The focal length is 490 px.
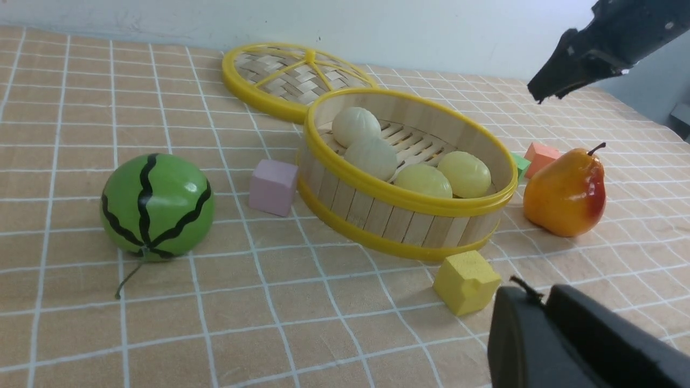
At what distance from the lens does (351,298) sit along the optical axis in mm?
377

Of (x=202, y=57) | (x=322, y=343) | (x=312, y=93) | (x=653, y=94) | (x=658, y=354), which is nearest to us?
(x=658, y=354)

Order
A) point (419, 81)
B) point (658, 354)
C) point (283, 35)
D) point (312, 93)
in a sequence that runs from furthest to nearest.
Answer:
1. point (419, 81)
2. point (283, 35)
3. point (312, 93)
4. point (658, 354)

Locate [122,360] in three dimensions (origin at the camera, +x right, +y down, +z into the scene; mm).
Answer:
(-134, 96, 290)

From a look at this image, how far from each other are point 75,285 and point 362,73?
510mm

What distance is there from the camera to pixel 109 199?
0.320m

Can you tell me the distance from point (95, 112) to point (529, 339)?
512 mm

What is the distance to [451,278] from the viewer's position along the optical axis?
0.391 metres

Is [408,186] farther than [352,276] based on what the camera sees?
Yes

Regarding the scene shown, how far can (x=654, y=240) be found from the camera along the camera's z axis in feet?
1.915

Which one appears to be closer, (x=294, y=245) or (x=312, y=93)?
(x=294, y=245)

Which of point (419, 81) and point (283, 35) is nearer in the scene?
point (283, 35)

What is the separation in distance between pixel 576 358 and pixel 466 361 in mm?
284

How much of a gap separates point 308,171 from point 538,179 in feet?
0.813

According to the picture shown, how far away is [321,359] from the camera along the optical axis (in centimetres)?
32.5

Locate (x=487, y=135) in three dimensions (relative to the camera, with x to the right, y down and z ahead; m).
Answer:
(0.154, -0.072, 0.541)

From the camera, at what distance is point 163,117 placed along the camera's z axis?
523 millimetres

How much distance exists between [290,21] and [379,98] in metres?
0.259

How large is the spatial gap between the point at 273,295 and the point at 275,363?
59 millimetres

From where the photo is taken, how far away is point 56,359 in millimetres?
281

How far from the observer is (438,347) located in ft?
1.177

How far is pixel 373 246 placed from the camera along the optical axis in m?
0.431

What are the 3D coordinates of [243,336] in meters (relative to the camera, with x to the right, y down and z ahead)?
(-0.069, 0.091, 0.325)
